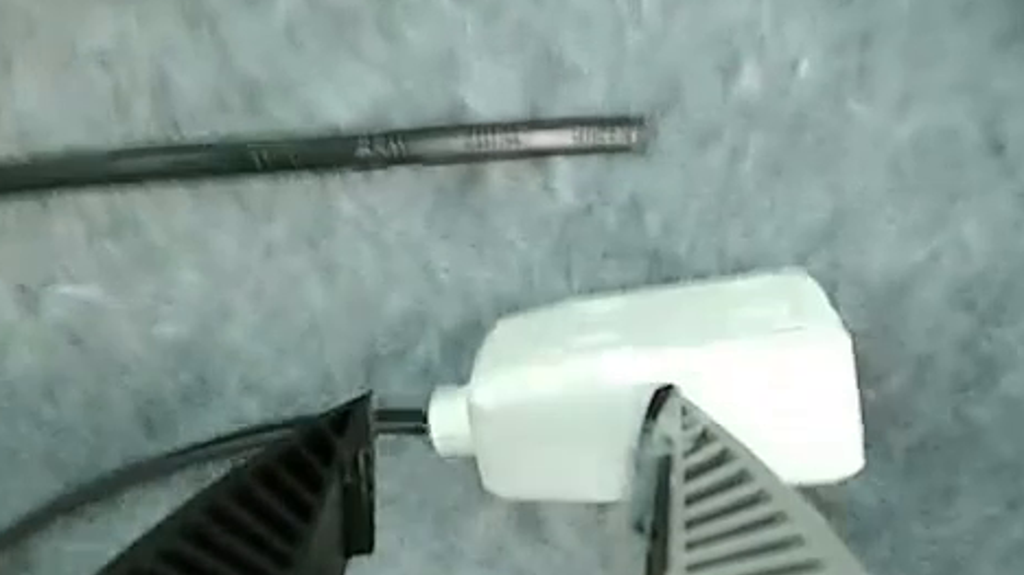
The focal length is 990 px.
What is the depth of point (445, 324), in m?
0.154
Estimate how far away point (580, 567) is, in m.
0.164
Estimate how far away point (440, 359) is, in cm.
15.5
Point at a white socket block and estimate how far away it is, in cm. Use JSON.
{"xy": [550, 405], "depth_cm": 13.7}
